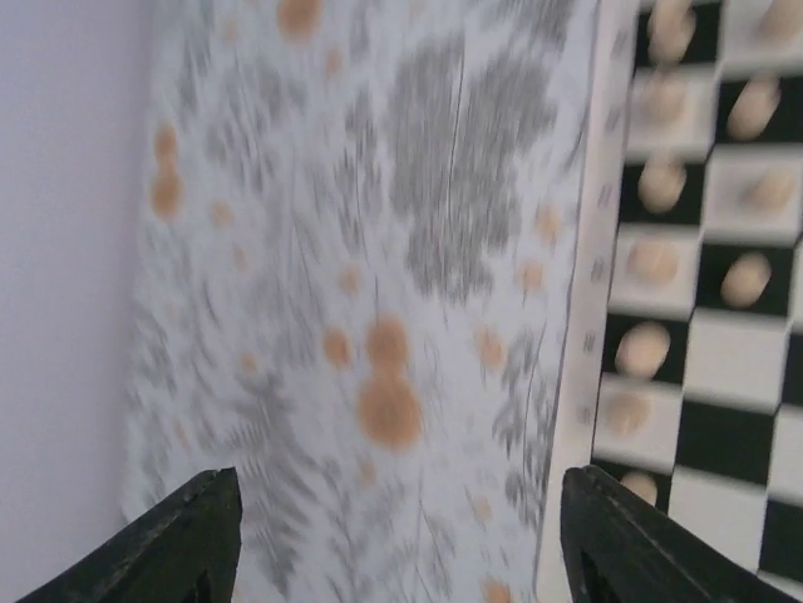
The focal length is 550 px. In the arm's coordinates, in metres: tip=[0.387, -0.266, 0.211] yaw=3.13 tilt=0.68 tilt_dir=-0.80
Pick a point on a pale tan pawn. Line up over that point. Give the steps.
Pale tan pawn: pixel (747, 279)
Where the gripper would land: (604, 374)
Gap right in the image ≈ 0.061 m
Gap up in the image ≈ 0.045 m
Image right, in the arm's axes = (cos(yaw), sin(yaw)) = (cos(3.13), sin(3.13)) = (-1.000, 0.012)
Image up, in the arm's axes = (-sin(yaw), cos(yaw)) = (-0.012, -1.000)
Move = gap right × image right + gap up × image up = 0.061 × (-1.000, 0.012) + 0.045 × (-0.012, -1.000) = (-0.062, -0.044) m
Target = tip + move = (0.387, -0.266) + (-0.062, -0.044) = (0.325, -0.310) m
Length of the move = √((-0.062)² + (-0.044)²) = 0.076 m
Lined up to begin with (within 0.02 m)? 0.076 ≥ 0.02, so no
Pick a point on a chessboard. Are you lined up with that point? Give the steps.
Chessboard: pixel (739, 383)
Where the gripper would land: (604, 374)
Gap right in the image ≈ 0.058 m
Gap up in the image ≈ -0.002 m
Image right, in the arm's axes = (cos(yaw), sin(yaw)) = (cos(3.13), sin(3.13)) = (-1.000, 0.012)
Image up, in the arm's axes = (-sin(yaw), cos(yaw)) = (-0.012, -1.000)
Move = gap right × image right + gap up × image up = 0.058 × (-1.000, 0.012) + (-0.002) × (-0.012, -1.000) = (-0.058, 0.003) m
Target = tip + move = (0.387, -0.266) + (-0.058, 0.003) = (0.329, -0.263) m
Length of the move = √((-0.058)² + 0.003²) = 0.058 m
Lined up (within 0.02 m)? 0.058 ≥ 0.02, so no
